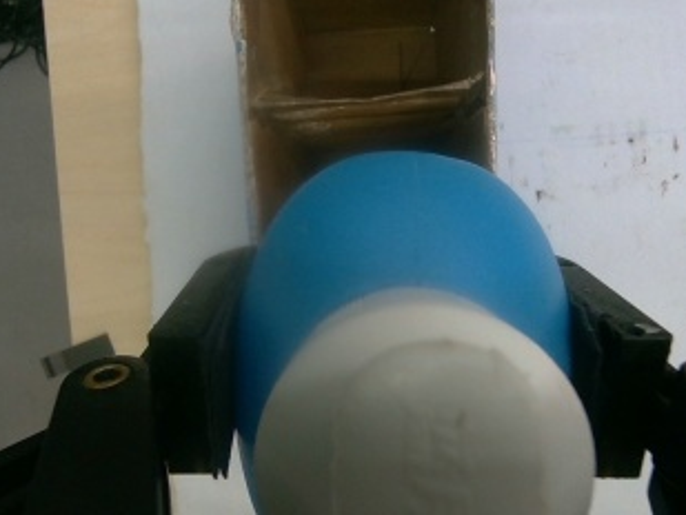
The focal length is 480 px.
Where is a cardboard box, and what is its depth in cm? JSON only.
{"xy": [367, 78], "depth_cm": 35.9}
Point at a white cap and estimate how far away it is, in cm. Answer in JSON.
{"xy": [425, 420], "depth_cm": 5.6}
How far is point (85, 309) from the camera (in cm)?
41.5
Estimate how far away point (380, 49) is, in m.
0.36
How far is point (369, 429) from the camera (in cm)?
5.7
